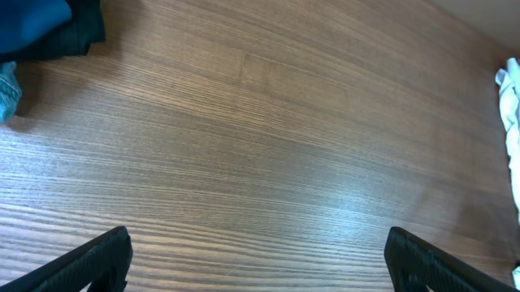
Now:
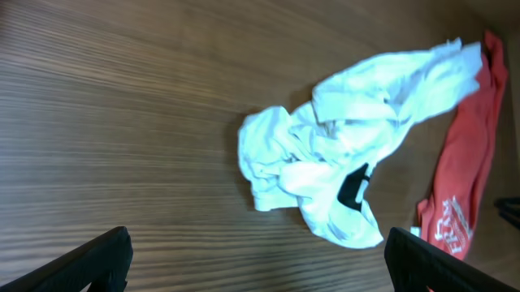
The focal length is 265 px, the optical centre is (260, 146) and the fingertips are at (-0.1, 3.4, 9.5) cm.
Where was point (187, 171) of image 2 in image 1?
[239, 185]
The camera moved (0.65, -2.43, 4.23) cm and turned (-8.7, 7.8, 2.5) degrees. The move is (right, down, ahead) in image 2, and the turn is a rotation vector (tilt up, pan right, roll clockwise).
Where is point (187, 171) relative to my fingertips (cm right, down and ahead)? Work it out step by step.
In image 1: (239, 185)
Lens distortion: small
With the camera's turn undone = (239, 185) rotated by (8.7, -7.8, -2.5) degrees = (203, 146)
Disparity in y = 146 - 171 = -25 px
Pixels from centre = 146 - 146 = 0 px
Depth = (focal length * move down - pixels from centre * move ahead) / disparity = (265 * (-2.43) - 0 * 4.23) / (-25) = (-643.95 - 0) / (-25) = -643.95 / (-25) = 25.8 cm
Right of the camera = (x - centre x) * depth / focal length = (187 - 260) * 25.8 / 265 = -7.1 cm
Down from the camera = (y - centre y) * depth / focal length = (171 - 146) * 25.8 / 265 = 2.4 cm
From the fingertips = (right, down, depth) - fingertips = (-7.1, 2.4, 25.8) - (-0.1, 3.4, 9.5) = (-7.0, -1.0, 16.3) cm
Would closing now pinch that exact spot? no
